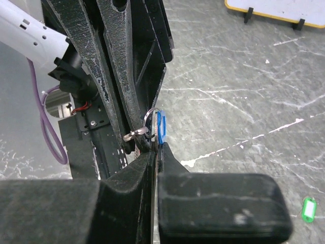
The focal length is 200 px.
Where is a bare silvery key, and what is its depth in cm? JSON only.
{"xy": [133, 135], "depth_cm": 11.2}
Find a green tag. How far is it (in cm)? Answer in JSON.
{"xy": [308, 209], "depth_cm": 40.3}
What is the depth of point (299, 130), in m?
0.471
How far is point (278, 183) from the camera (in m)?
0.425
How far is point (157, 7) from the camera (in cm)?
14.0
